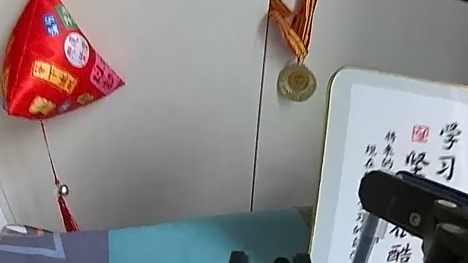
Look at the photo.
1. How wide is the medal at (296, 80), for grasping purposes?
6.9cm.
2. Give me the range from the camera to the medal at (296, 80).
57.0cm.
